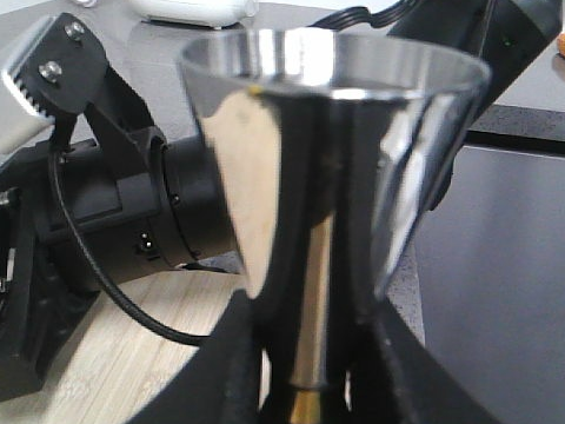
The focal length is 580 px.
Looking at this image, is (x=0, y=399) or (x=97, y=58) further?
(x=97, y=58)

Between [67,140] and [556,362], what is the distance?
830 mm

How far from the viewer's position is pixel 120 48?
79.9cm

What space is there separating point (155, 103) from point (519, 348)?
2.056ft

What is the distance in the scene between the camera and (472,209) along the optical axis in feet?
2.529

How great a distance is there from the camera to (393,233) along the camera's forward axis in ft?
0.273

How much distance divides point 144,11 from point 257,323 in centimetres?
93.5

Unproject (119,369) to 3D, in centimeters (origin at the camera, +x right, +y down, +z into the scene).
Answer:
(-7.0, 6.7, 26.0)

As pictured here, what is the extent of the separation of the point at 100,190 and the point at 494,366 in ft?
2.594

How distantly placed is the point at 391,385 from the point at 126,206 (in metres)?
0.182

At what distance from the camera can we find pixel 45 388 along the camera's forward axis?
0.249m

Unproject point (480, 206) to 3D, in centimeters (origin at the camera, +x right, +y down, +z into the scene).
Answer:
(26.5, -0.7, 76.7)

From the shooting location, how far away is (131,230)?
248 millimetres

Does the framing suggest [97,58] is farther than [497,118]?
No

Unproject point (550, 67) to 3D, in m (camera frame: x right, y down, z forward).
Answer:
(0.430, -0.231, 0.903)

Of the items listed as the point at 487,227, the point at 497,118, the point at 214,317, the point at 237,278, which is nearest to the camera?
the point at 214,317

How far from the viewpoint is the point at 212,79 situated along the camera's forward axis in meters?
0.074

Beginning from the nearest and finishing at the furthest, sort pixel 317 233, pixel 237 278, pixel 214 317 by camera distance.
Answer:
pixel 317 233
pixel 214 317
pixel 237 278

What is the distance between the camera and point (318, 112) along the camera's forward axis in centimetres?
6.8

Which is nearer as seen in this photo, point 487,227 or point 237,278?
point 237,278

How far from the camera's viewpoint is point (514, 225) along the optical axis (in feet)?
2.528

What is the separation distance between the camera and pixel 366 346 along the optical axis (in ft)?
0.301

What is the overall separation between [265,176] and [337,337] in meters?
0.031
